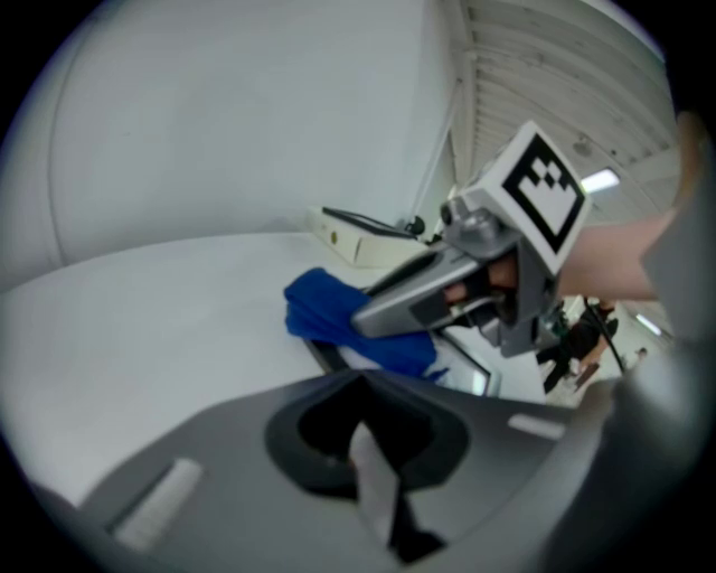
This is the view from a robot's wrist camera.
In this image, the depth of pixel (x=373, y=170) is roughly 71.2cm.
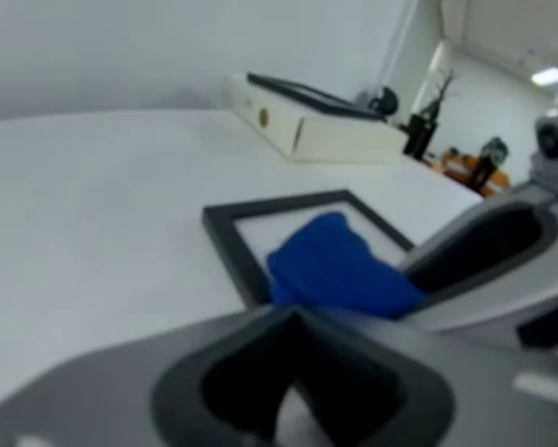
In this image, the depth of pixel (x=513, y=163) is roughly 335.5cm.
